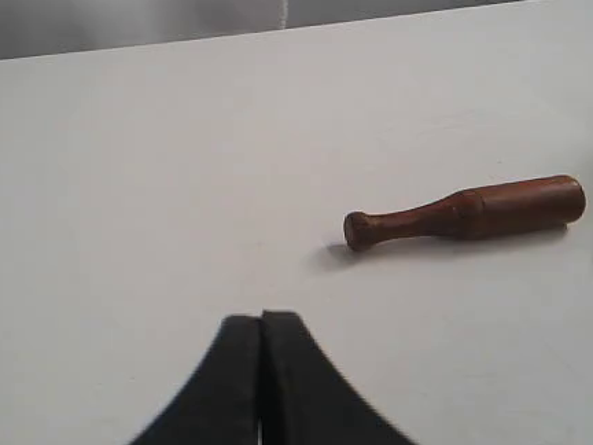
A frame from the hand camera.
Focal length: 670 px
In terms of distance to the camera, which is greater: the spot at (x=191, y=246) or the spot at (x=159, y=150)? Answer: the spot at (x=159, y=150)
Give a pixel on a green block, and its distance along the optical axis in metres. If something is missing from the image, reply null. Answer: null
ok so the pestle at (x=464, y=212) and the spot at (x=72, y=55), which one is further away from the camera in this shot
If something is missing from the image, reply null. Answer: the spot at (x=72, y=55)
